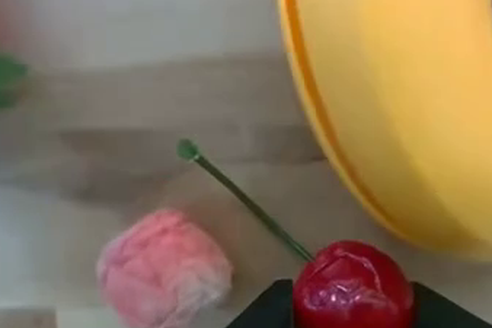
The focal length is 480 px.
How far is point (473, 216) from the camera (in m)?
0.079
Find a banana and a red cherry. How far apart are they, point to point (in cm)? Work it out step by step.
Banana: at (411, 98), depth ≈ 7.0 cm
Red cherry: at (351, 305), depth ≈ 8.9 cm
Gap in the image plane ≈ 3.5 cm
Depth gap = 8.9 - 7.0 = 1.9 cm
Total distance = √(gap in the image plane² + depth gap²) = √(3.5² + 1.9²) = 4.0 cm
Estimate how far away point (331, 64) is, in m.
0.072
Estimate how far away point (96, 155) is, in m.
0.112
